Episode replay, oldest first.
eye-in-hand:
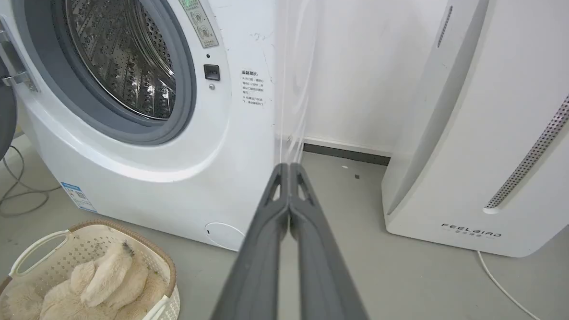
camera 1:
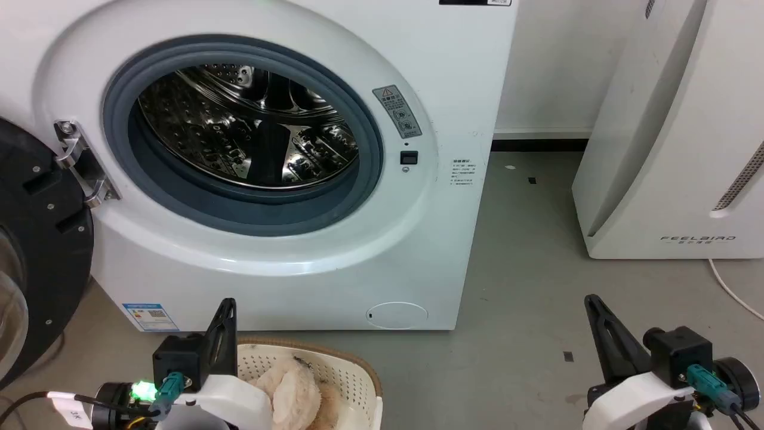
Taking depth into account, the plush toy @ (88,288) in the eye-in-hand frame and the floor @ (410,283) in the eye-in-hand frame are 27 inches apart.
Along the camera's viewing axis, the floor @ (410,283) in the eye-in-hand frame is 23 inches out.
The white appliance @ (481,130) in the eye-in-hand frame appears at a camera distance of 17 inches.
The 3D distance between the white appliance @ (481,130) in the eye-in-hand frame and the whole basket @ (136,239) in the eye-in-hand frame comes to 28 inches.
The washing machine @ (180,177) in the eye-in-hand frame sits 19 inches from the camera.
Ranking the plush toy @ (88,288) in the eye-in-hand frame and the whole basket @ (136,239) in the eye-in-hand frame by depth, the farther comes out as the whole basket.
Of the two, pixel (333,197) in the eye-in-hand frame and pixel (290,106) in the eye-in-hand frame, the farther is pixel (333,197) in the eye-in-hand frame.
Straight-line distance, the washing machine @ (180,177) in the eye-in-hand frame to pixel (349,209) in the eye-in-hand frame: 21 inches.
